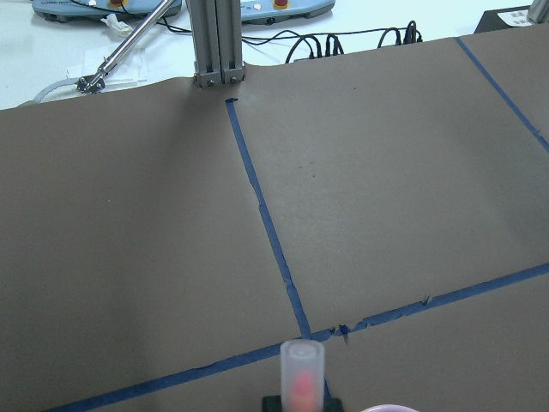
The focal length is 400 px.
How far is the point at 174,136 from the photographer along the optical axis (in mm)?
524

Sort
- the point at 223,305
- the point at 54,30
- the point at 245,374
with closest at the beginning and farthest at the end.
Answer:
1. the point at 245,374
2. the point at 223,305
3. the point at 54,30

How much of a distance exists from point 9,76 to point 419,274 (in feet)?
2.494

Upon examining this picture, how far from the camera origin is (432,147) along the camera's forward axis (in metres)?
0.530

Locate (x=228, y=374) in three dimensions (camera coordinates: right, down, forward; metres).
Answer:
(-0.043, 0.153, 0.367)

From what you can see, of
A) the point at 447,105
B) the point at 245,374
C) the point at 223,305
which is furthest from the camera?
the point at 447,105

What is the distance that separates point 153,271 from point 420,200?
320mm

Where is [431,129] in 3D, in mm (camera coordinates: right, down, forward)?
(214, -109, 548)

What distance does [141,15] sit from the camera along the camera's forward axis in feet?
2.600

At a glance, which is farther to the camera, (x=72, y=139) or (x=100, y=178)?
(x=72, y=139)

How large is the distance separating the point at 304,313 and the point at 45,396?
24.5 cm

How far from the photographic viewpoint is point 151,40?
782 mm

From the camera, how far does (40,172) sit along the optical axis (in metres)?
0.484

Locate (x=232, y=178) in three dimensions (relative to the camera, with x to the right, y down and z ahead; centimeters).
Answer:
(-5.2, -3.7, 49.0)

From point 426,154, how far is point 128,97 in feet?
1.359

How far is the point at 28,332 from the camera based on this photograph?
1.252 ft

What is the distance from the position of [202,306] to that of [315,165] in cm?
22.4

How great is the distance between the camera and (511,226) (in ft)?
1.530

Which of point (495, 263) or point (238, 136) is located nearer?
point (495, 263)

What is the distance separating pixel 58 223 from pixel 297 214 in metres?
0.269

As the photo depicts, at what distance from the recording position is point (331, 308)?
405 mm

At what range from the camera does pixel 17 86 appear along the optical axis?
70.2cm

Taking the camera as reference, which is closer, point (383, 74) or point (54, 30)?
point (383, 74)
